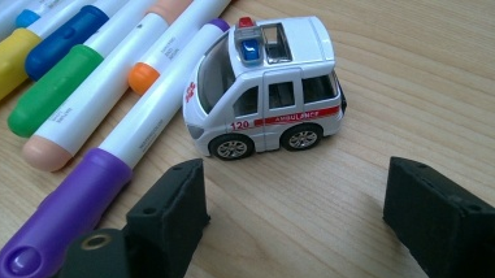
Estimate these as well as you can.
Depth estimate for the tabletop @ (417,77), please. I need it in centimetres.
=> About 14 cm from the camera.
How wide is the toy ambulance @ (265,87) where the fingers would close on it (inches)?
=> roughly 2 in
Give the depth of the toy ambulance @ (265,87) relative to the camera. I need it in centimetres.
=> About 9 cm from the camera.
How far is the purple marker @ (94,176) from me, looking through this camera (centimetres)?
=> Somewhere near 10 cm.
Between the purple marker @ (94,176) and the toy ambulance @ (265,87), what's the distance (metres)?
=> roughly 0.07 m
